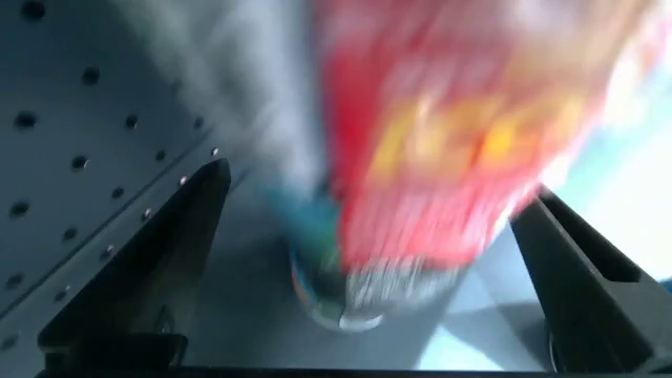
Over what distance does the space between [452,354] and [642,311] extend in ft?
0.376

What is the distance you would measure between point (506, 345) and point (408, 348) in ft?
0.161

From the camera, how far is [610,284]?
75 mm

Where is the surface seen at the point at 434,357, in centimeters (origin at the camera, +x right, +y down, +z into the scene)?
(4.8, 8.2, 16.9)

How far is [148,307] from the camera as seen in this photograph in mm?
73

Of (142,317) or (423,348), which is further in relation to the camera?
(423,348)

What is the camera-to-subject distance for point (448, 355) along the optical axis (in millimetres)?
169

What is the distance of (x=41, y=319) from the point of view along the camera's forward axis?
6.14 inches

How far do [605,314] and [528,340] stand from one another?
0.382 feet

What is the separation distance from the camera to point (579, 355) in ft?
0.271

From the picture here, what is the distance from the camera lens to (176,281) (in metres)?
0.085

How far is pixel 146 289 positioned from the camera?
0.074m

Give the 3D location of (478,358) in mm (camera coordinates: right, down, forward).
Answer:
(70, 82, 168)

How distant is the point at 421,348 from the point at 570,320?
98 millimetres

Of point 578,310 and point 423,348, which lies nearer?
point 578,310

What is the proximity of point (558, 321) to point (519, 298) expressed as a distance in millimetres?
101

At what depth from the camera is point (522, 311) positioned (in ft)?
0.584

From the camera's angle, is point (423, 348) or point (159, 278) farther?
point (423, 348)

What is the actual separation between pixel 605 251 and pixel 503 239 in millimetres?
123

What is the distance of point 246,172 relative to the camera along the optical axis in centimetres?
22.8

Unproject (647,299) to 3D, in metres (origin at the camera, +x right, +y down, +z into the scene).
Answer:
(0.065, 0.023, 0.072)
